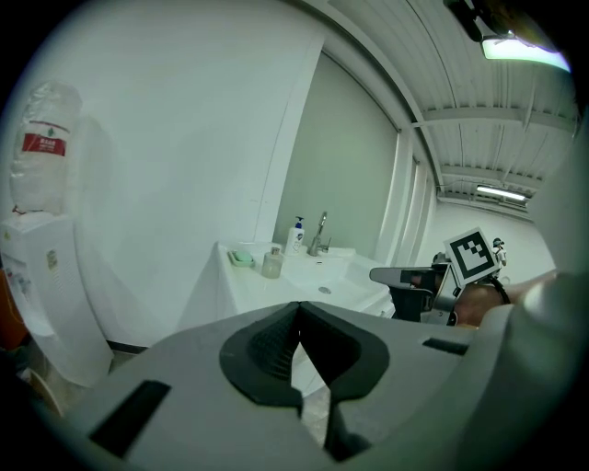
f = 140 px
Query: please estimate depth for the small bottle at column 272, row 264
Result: Approximately 44.5 cm.
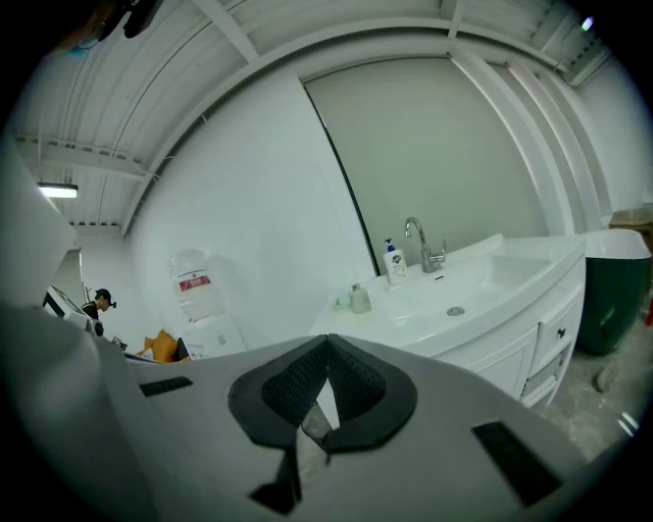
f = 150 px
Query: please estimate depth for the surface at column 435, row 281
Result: Approximately 56.6 cm.
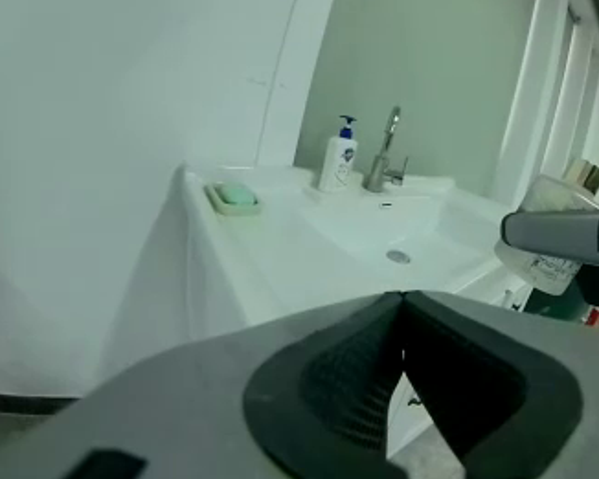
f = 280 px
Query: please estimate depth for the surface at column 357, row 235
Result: Approximately 74.4 cm.
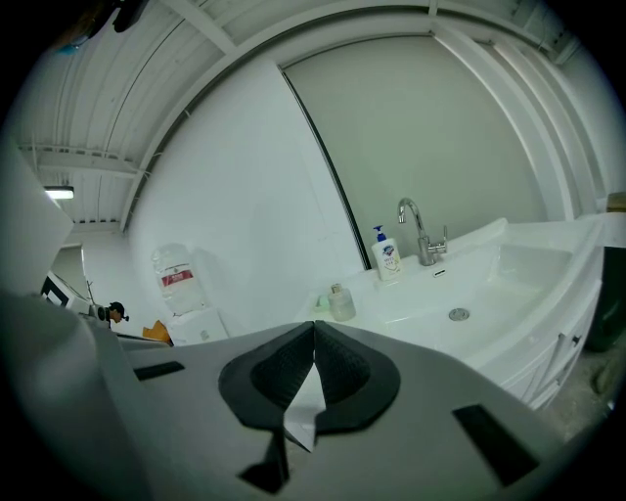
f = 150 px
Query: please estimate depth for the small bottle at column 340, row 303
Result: Approximately 37.6 cm.
